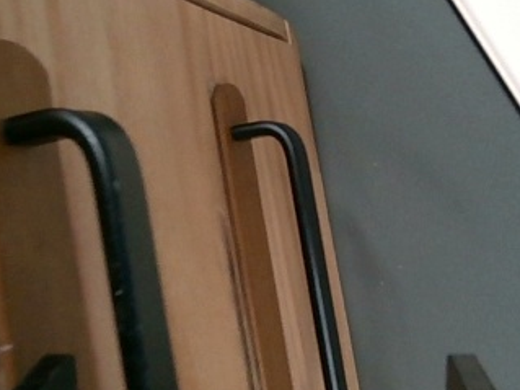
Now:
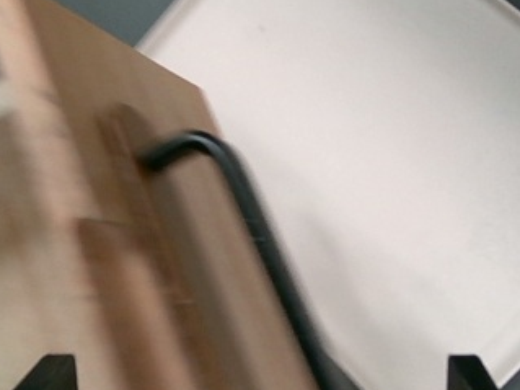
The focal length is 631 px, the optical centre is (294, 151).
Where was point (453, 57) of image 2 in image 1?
out of view
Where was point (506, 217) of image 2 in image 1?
out of view
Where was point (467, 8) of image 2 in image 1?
out of view
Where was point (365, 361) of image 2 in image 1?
out of view
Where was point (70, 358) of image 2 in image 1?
on the gripper
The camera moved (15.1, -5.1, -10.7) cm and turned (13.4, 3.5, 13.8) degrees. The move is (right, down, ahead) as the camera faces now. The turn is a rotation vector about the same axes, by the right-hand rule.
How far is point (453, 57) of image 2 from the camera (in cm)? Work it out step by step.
In image 1: out of view, so can't triangulate
Depth by eye ≈ 46.2 cm
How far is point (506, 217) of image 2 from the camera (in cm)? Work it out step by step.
In image 1: out of view, so can't triangulate
Depth by eye ≈ 43.8 cm
